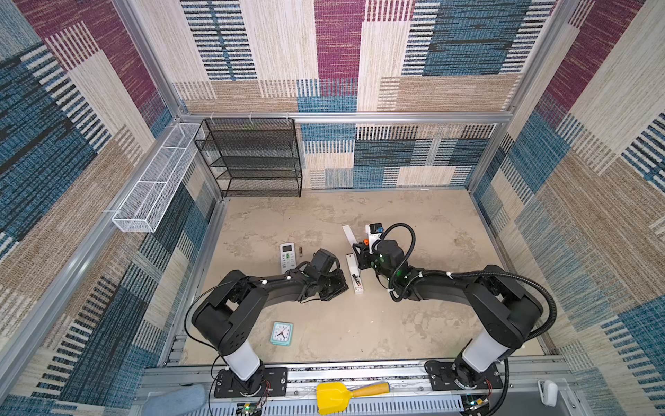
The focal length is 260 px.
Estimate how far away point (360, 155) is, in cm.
115.3
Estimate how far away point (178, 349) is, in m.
0.820
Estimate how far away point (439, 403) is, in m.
0.718
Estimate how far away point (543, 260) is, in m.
0.854
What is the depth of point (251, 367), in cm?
62.5
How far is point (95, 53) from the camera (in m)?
0.631
